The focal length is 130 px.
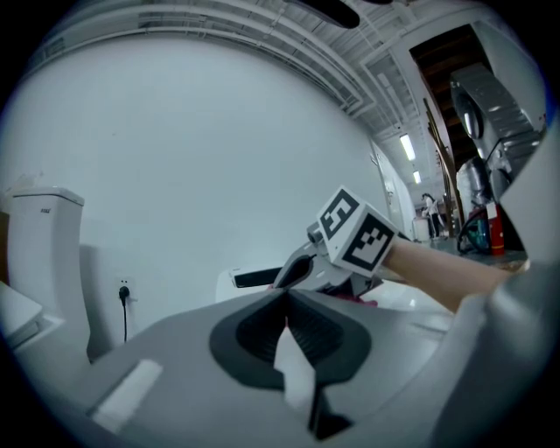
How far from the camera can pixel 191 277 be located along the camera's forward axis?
40.5cm

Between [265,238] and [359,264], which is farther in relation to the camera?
[265,238]

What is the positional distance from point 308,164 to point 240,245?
699 mm

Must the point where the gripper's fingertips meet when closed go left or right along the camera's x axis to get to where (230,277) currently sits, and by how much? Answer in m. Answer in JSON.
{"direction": "left", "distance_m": 0.142}

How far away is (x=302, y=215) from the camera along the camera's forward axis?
0.743 metres

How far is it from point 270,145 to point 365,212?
0.769 m

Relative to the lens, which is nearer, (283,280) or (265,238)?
(283,280)

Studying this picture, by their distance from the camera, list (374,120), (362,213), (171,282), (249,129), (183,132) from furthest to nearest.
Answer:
1. (374,120)
2. (249,129)
3. (183,132)
4. (171,282)
5. (362,213)

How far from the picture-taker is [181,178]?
43.6 cm

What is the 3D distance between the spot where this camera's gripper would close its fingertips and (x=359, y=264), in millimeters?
71

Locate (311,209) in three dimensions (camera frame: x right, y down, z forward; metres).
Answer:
(0.165, -0.090, 0.790)

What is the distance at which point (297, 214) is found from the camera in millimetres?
722

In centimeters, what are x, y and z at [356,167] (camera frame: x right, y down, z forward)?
(82.8, -64.8, 132.8)

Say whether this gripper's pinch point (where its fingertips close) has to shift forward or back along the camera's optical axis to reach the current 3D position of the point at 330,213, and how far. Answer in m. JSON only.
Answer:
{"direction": "forward", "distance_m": 0.049}

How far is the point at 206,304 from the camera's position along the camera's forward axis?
41.3 centimetres

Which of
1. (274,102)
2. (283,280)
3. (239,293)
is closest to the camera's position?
(283,280)

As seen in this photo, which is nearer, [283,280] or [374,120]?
[283,280]

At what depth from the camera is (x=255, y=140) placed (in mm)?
657

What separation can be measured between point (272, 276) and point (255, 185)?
446 millimetres

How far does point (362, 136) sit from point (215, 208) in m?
2.539

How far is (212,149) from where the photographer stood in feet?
1.709

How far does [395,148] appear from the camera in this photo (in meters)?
2.493

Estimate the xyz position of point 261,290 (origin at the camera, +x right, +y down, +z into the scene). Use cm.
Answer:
(-4.9, 14.4, 26.8)

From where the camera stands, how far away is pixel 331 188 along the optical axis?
0.952 metres

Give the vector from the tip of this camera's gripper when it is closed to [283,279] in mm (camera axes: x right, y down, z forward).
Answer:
(-8, 34, 89)

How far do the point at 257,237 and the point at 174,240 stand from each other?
1.092 ft
